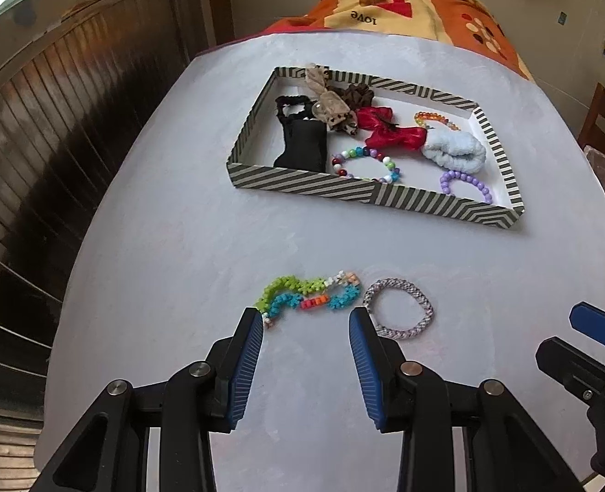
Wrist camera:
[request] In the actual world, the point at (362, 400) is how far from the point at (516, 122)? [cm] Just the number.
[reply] 53.7
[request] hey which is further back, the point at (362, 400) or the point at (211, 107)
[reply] point at (211, 107)
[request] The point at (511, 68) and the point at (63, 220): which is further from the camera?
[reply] point at (511, 68)
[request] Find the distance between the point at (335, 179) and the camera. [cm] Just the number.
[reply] 25.8
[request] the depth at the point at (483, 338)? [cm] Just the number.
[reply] 21.5
